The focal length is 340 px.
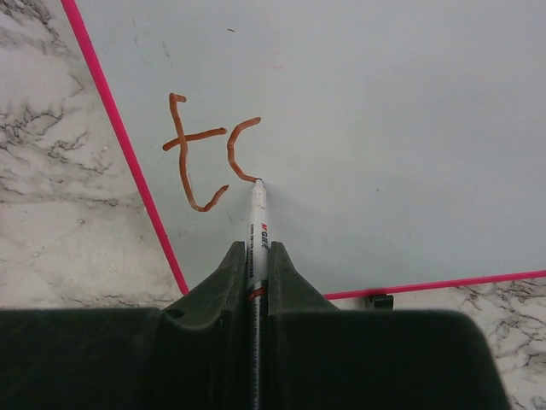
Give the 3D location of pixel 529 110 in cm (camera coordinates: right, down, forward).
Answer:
(12.8, -4.9, 16.7)

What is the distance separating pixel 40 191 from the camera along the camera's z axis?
0.261 metres

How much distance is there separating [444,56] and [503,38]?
1.03 inches

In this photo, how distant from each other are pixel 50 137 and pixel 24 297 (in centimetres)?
12.7

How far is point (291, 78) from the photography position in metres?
0.157

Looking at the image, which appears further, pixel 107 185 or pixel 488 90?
pixel 107 185

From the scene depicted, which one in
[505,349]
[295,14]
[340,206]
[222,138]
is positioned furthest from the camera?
[505,349]

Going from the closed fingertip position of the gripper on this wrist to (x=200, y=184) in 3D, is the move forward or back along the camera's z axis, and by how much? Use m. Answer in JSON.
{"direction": "forward", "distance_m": 0.037}

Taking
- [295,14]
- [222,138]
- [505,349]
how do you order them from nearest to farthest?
[295,14]
[222,138]
[505,349]

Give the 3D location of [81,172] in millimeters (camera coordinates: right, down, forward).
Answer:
(-153, -27, 261)

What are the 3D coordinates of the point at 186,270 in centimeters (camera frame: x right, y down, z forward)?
(-5.8, 4.1, 21.7)

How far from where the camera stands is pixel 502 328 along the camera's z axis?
0.255 m

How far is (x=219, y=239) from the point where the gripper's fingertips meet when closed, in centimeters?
6.3

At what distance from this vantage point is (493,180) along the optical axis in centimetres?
18.8

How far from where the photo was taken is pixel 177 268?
0.710ft

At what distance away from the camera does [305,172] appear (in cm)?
18.3

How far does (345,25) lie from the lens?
0.146 meters

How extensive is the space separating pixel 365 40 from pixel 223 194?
0.345ft

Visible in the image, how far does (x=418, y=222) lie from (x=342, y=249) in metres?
0.048

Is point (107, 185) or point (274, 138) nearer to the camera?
point (274, 138)

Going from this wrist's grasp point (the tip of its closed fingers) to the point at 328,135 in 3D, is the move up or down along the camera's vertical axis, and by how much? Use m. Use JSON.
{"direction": "up", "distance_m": 0.056}

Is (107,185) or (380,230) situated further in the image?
(107,185)

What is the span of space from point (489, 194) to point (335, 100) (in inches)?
4.28

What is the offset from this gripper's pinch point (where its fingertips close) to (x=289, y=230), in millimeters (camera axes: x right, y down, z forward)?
(15, -6, 53)

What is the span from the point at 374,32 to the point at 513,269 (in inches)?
7.25

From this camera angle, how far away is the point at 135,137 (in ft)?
0.561

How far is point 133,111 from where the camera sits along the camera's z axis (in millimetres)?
164
